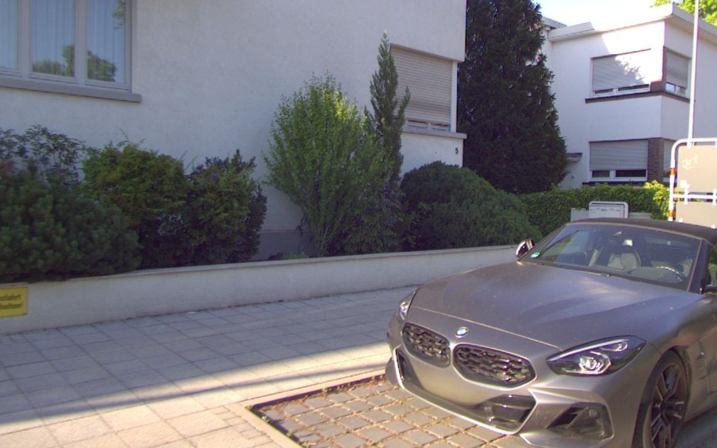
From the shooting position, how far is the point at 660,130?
21.1 meters

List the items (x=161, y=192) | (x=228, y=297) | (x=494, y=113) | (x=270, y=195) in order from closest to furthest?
(x=228, y=297) < (x=161, y=192) < (x=270, y=195) < (x=494, y=113)

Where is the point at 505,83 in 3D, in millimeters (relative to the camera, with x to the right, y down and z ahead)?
(4267, -3930, 17516)

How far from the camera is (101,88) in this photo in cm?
853

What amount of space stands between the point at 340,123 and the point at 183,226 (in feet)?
9.07

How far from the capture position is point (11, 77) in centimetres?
782

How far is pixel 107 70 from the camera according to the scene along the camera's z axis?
9192 millimetres

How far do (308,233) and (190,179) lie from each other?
3.62 metres

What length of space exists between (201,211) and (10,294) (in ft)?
8.88

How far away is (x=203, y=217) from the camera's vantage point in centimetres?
788

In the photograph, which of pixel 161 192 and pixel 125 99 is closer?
pixel 161 192

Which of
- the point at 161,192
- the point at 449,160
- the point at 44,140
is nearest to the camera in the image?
the point at 161,192

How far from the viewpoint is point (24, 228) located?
5.25 metres

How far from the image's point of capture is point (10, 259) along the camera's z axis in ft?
17.0

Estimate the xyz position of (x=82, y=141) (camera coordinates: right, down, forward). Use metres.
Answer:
(-3.89, -1.12, 8.49)

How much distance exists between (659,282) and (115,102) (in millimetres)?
7545

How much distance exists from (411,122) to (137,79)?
607 cm

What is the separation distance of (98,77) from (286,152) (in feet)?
9.73

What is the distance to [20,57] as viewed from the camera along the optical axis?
804 centimetres

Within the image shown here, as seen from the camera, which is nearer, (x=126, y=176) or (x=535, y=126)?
(x=126, y=176)

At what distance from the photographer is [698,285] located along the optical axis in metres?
4.26

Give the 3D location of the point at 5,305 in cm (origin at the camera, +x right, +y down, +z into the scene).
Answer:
(-313, 69, 536)

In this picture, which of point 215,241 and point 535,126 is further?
point 535,126
